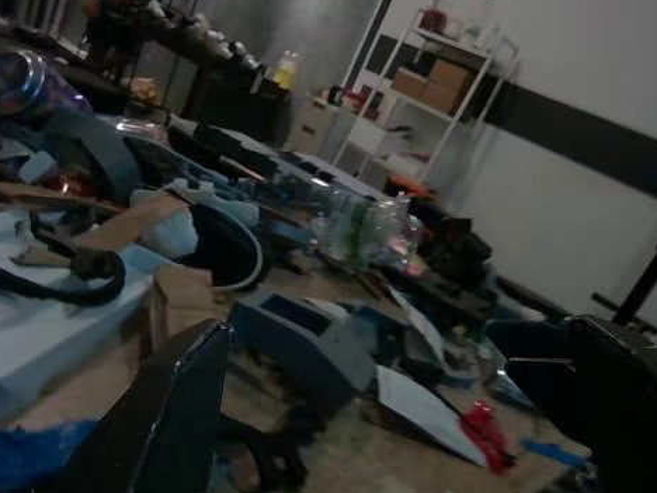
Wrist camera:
Question: Find the distance between the spot at pixel (301,333) and the spot at pixel (56,77).
A) 105.4 centimeters
B) 60.2 centimeters
C) 19.6 centimeters
D) 34.4 centimeters
Answer: D) 34.4 centimeters

Question: Range to the spot at pixel (118,158)?
A) 93.1 centimeters
B) 49.0 centimeters
C) 25.8 centimeters
Answer: B) 49.0 centimeters

Question: How far into the scene is the spot at pixel (529,424), counting from the camera?
A) 164.6 centimeters
B) 26.1 centimeters
C) 89.1 centimeters
D) 48.2 centimeters
Answer: D) 48.2 centimeters

Question: Need the closer of the spot at pixel (45,149) and the spot at pixel (600,474) to the camera.
A) the spot at pixel (45,149)
B) the spot at pixel (600,474)
Answer: B) the spot at pixel (600,474)

Question: dist the spot at pixel (118,158) to the spot at pixel (399,330)?
A) 61.9 centimeters
B) 27.7 centimeters
C) 92.6 centimeters
D) 41.4 centimeters
Answer: B) 27.7 centimeters

Question: Let me check the distance from the spot at pixel (529,424) to the spot at pixel (45,149).
A) 136.3 centimeters
B) 48.1 centimeters
C) 229.4 centimeters
D) 81.0 centimeters
Answer: B) 48.1 centimeters

Question: Estimate how far from the lens the spot at pixel (399,330) is.
A) 47.5 centimeters
B) 78.5 centimeters
C) 213.9 centimeters
D) 129.6 centimeters
Answer: A) 47.5 centimeters

